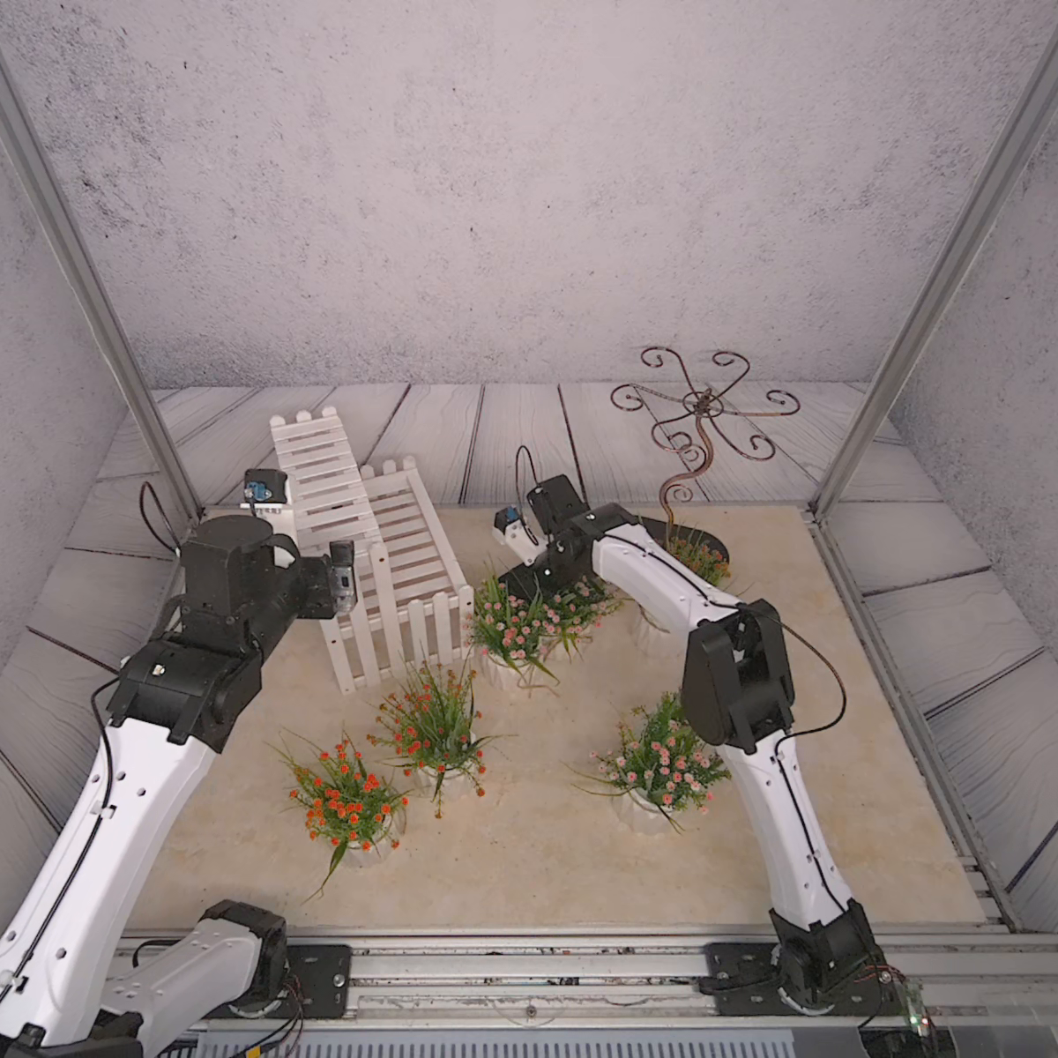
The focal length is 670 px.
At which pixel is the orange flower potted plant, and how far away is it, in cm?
(344, 808), 72.2 cm
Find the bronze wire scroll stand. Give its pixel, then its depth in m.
(700, 406), 0.925 m
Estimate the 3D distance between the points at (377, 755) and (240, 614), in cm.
33.0
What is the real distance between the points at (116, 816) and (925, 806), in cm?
95.9
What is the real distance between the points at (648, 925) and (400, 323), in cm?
87.9
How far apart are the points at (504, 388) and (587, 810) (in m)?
0.650
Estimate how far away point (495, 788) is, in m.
0.900
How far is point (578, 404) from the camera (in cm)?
110.6
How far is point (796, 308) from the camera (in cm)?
97.8
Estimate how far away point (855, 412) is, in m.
1.108
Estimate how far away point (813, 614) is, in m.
1.079
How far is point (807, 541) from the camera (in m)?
1.185
